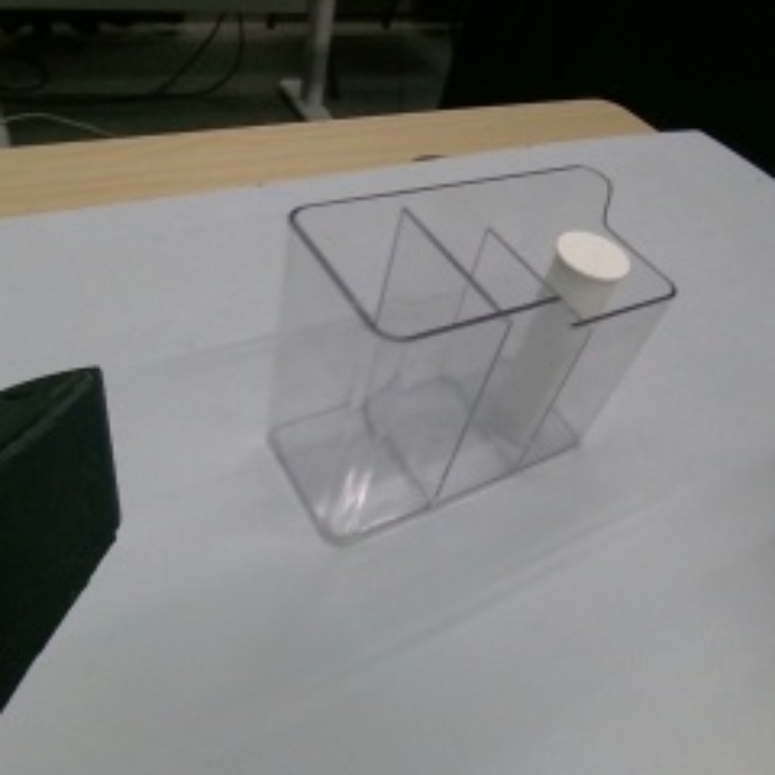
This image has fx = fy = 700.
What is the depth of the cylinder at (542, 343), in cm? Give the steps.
Actual size: about 7.9 cm
Edges: (494, 428), (603, 237)
Size in the image = sqrt((603 - 494)^2 + (428 - 237)^2) = 220 px
Distance = focal length * actual size / size in the image = 700 * 7.9 / 220 = 25.1 cm
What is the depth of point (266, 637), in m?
0.223
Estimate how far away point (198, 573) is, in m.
0.233
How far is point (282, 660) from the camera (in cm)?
21.9
